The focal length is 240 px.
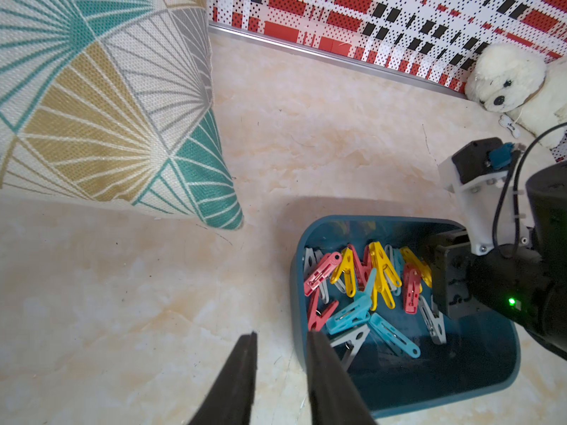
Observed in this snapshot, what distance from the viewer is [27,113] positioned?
0.13m

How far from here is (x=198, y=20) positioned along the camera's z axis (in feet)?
0.75

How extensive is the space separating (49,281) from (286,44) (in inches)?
19.67

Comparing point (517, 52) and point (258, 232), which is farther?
point (517, 52)

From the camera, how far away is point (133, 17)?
0.17 meters

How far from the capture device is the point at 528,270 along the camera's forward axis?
18.3cm

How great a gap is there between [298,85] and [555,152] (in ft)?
2.24

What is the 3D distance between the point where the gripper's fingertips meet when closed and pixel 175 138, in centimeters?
13.9

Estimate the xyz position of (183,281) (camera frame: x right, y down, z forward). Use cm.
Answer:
(-10.5, 6.8, 25.2)

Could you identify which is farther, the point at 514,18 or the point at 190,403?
the point at 514,18

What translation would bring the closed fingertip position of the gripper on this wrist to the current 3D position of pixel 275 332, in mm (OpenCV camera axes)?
(-7, 71, 162)

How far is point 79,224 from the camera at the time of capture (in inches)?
9.61

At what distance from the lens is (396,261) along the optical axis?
12.30 inches

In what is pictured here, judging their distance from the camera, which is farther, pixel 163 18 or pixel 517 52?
pixel 517 52

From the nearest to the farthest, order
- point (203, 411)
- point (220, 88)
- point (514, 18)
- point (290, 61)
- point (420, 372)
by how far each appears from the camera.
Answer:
point (203, 411), point (420, 372), point (220, 88), point (290, 61), point (514, 18)

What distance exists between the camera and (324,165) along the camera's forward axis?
36.1 centimetres

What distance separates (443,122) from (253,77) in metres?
0.39

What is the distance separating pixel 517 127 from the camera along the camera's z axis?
0.55 metres

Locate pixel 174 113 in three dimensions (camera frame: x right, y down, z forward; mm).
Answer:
(-76, -64, 164)

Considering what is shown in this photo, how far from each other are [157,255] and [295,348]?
0.571 ft

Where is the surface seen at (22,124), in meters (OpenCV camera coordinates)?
(-0.150, -0.047, 0.134)

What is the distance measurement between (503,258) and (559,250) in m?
0.07

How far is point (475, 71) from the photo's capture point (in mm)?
504

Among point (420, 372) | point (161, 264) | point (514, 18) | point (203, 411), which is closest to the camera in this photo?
point (203, 411)

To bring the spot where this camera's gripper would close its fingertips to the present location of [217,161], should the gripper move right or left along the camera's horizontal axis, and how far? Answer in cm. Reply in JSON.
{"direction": "left", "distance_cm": 5.1}

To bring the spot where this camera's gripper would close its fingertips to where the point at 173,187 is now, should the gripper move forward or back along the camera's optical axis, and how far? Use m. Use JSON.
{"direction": "forward", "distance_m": 0.071}

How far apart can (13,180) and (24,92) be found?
54mm
